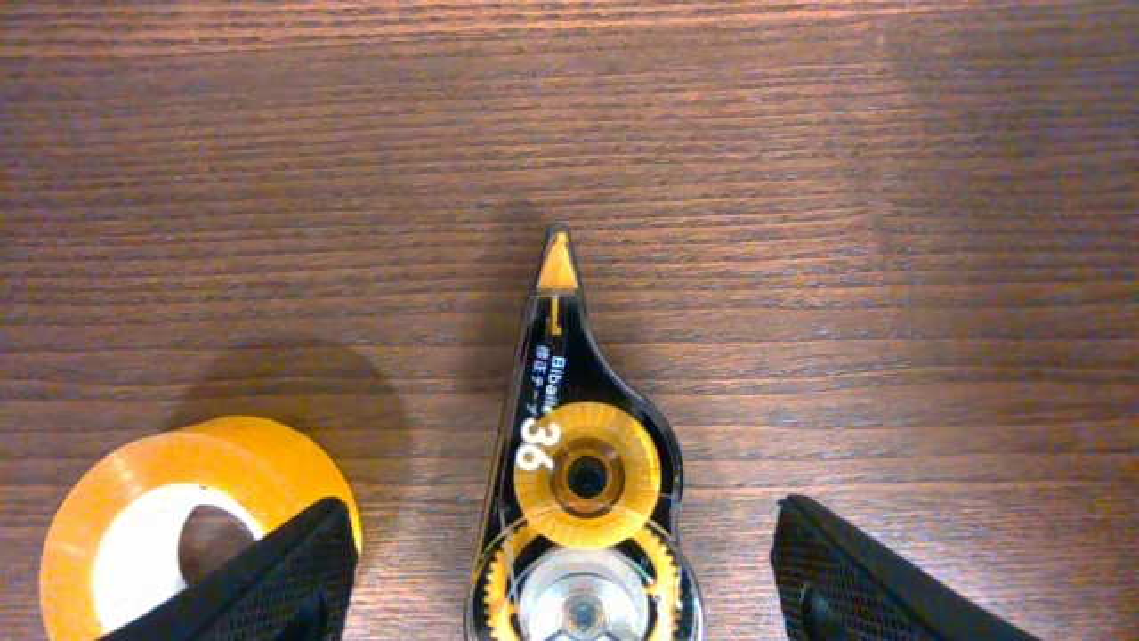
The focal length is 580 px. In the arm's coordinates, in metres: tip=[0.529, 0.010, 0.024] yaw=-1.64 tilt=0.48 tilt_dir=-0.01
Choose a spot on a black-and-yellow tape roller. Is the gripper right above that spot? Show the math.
Black-and-yellow tape roller: pixel (579, 485)
Going straight down, the gripper lands at: (567, 499)
Error right in the image ≈ 0.002 m
Error up in the image ≈ 0.003 m
Image right, in the arm's axes = (cos(yaw), sin(yaw)) = (cos(-1.64), sin(-1.64)) = (-0.069, -0.998)
Image up, in the arm's axes = (-sin(yaw), cos(yaw)) = (0.998, -0.069)
Move = error right × image right + error up × image up = 0.002 × (-0.069, -0.998) + 0.003 × (0.998, -0.069) = (0.003, -0.002) m
New position = tip + move = (0.529, 0.010) + (0.003, -0.002) = (0.532, 0.008) m
Distance to move = √(0.003² + (-0.002)²) = 0.004 m
Lined up (within 0.02 m)? 0.004 < 0.02, so yes
